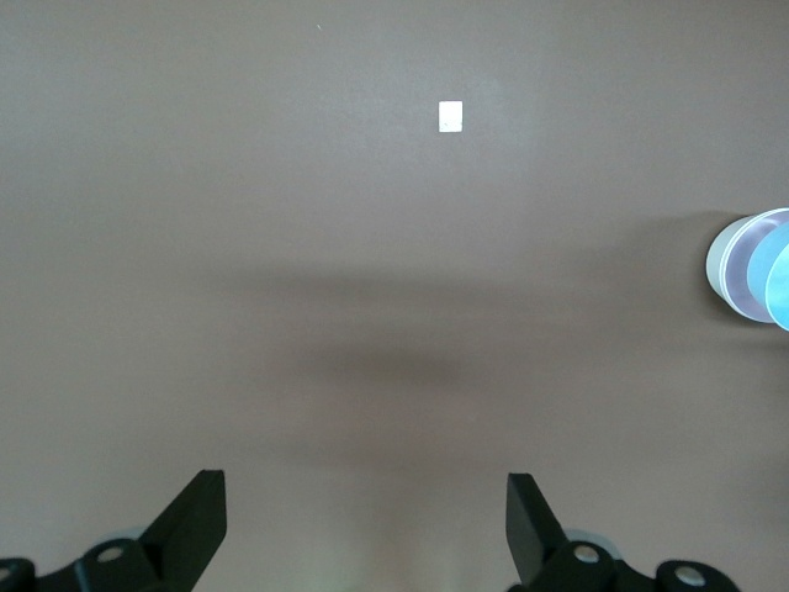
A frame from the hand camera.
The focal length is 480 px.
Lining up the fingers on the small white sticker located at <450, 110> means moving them 64 millimeters right and 230 millimeters up.
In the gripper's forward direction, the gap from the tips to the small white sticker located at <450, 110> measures 351 millimeters.
